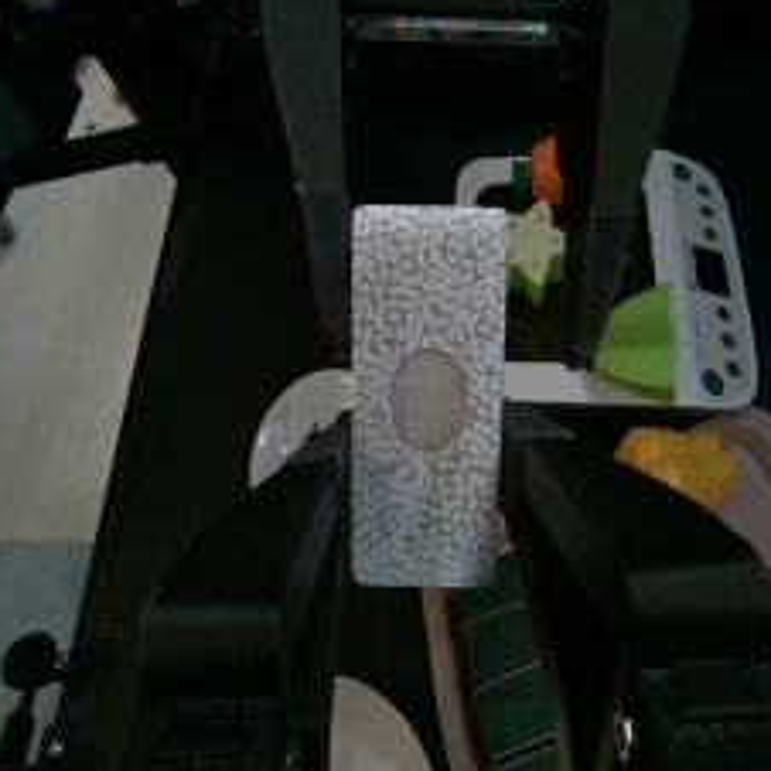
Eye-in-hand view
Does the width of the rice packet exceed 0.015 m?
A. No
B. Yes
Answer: B.
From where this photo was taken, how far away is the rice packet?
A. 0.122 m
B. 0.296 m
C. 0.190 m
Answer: A.
